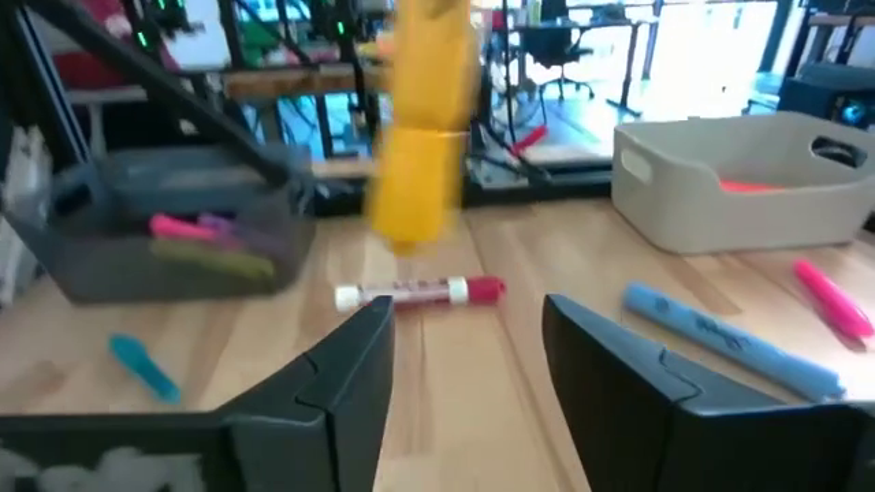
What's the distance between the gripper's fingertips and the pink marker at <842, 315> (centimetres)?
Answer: Close to 31.2 centimetres.
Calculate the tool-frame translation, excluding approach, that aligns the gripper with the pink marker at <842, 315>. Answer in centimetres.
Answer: Move the gripper 25.5 centimetres to the right and 8.9 centimetres down.
